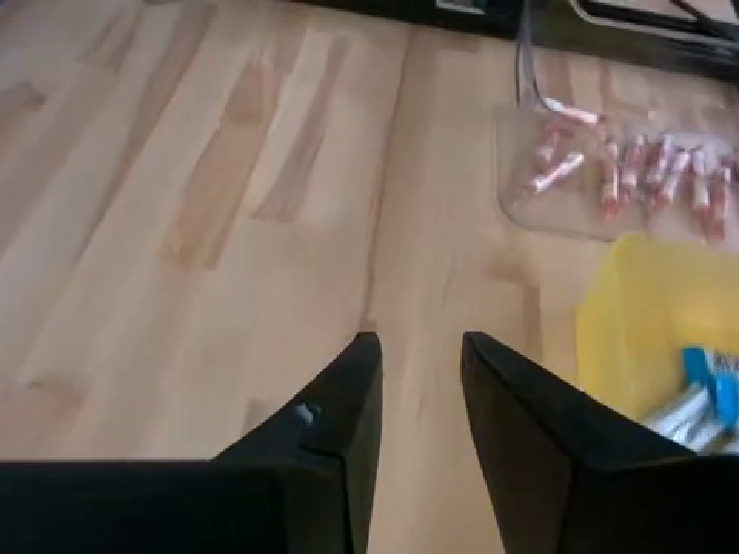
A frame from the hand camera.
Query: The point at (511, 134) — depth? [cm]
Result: 43 cm from the camera.
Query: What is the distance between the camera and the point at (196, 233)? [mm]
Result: Maybe 348 mm.
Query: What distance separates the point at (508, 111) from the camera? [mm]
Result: It's 444 mm away.
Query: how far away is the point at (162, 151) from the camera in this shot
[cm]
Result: Maybe 38 cm.
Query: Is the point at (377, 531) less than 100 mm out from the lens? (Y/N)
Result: N
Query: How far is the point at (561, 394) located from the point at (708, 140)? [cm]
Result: I get 49 cm.
